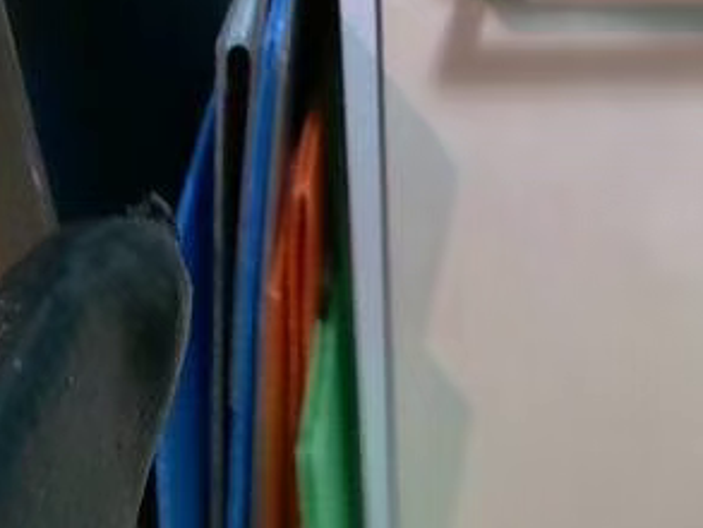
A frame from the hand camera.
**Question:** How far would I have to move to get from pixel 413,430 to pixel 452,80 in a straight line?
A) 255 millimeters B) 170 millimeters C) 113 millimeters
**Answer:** A

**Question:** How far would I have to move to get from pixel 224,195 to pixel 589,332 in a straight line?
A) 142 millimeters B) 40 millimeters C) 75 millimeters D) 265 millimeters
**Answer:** D

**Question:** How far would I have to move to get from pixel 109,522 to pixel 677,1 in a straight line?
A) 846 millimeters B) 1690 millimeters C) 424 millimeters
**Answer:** C

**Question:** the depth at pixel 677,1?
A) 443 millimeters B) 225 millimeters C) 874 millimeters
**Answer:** A

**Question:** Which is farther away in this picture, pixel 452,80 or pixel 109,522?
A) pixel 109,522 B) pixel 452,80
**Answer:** B

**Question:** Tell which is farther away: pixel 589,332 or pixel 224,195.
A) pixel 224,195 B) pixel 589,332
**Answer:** B

